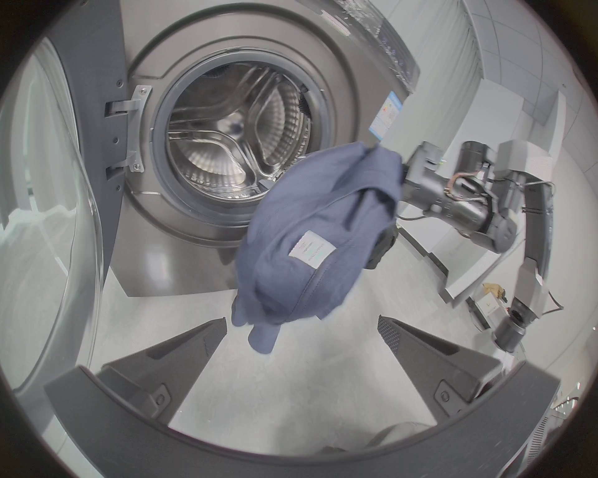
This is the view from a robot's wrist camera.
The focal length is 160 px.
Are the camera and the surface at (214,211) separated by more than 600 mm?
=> No.
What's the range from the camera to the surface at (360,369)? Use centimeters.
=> 47.9 cm.
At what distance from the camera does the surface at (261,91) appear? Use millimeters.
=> 370 mm.
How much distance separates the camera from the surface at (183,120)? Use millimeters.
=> 340 mm.
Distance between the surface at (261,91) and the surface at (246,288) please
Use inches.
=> 21.2 in.
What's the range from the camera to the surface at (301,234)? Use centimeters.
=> 15.5 cm.
